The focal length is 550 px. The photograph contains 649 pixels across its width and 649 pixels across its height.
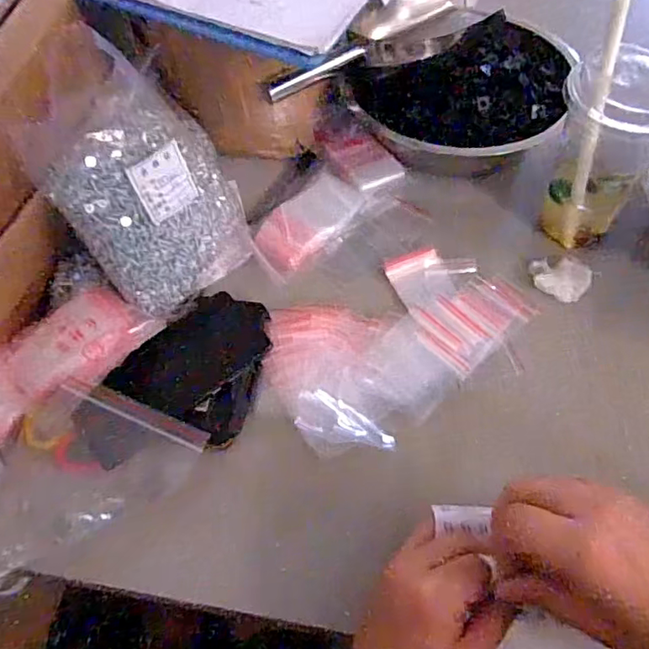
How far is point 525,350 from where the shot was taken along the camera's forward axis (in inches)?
17.88

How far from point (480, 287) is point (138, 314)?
0.295 meters

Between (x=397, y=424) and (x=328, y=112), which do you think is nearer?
(x=397, y=424)

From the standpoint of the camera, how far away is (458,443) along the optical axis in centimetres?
42.2

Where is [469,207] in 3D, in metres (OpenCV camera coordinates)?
(0.147, -0.118, 0.537)

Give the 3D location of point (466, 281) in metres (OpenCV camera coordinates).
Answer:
(0.130, -0.040, 0.487)

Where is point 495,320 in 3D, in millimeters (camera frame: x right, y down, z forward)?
(149, -4, 465)

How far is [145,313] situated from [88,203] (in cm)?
10.1

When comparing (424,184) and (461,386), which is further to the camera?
(424,184)

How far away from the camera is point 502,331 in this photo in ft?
1.509

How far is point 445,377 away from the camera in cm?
44.2

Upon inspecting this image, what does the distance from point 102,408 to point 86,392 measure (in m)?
0.019

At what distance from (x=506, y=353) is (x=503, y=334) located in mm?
17

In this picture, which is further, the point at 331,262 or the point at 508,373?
the point at 331,262

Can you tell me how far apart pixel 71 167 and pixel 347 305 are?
0.241 metres

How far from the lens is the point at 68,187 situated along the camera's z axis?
406 millimetres

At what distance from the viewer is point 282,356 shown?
0.448 meters

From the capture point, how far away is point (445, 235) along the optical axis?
53.0 centimetres

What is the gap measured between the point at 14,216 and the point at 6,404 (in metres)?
0.139

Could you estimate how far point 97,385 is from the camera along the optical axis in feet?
1.409

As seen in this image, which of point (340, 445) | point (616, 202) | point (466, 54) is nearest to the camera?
point (340, 445)

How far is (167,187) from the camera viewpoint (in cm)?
41.3

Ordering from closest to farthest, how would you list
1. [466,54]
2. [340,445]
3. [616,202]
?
[340,445]
[616,202]
[466,54]
